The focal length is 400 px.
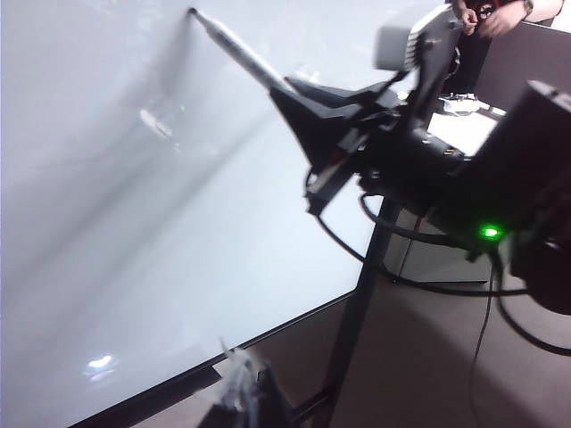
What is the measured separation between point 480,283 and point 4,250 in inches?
78.57

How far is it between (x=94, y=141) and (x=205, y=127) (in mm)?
104

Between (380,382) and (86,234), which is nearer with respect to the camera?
(86,234)

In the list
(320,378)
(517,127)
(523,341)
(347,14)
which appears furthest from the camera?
(523,341)

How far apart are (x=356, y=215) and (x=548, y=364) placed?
143.6 centimetres

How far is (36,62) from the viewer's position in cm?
29.5

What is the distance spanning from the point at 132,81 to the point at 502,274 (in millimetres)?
332

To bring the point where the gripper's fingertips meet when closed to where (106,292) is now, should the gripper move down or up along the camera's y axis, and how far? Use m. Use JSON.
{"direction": "down", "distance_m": 0.044}

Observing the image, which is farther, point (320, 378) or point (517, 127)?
point (320, 378)

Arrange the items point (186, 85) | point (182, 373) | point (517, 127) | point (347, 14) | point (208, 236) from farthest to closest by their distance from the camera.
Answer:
point (182, 373) → point (208, 236) → point (347, 14) → point (186, 85) → point (517, 127)

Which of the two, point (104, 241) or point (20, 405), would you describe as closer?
point (104, 241)

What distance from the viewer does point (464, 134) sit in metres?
1.477

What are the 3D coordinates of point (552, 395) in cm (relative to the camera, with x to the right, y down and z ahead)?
(94.4, 65.7, 147.3)

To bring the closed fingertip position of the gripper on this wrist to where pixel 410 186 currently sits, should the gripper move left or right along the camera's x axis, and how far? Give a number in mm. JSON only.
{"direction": "right", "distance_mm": 93}

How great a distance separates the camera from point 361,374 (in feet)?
4.800

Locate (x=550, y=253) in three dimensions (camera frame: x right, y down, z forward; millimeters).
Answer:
(166, 25, 264)

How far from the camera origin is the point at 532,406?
1426 mm

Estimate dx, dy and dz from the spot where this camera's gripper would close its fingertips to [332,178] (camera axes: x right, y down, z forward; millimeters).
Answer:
(36, -63, 180)

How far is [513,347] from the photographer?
5.426 ft

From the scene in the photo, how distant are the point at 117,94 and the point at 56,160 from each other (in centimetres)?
7.5

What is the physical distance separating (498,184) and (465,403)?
1407 millimetres

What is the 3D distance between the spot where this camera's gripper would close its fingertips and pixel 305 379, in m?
1.434

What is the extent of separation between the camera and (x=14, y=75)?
0.291 meters

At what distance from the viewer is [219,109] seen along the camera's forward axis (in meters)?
0.405

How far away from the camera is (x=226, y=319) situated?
0.586 m

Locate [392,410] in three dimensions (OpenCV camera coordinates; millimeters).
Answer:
(330, 653, 1359)

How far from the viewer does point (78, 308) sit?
425 mm
